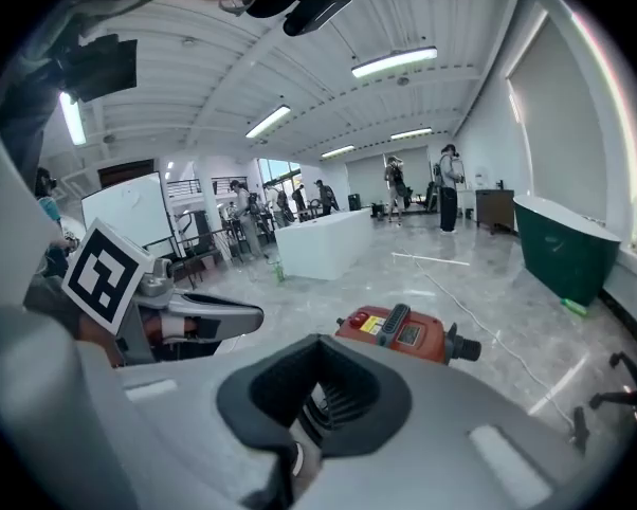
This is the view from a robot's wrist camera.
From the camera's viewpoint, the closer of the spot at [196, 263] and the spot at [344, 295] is the spot at [344, 295].
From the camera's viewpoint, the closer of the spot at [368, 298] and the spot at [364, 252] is the spot at [368, 298].
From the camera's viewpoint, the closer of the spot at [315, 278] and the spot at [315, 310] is the spot at [315, 310].
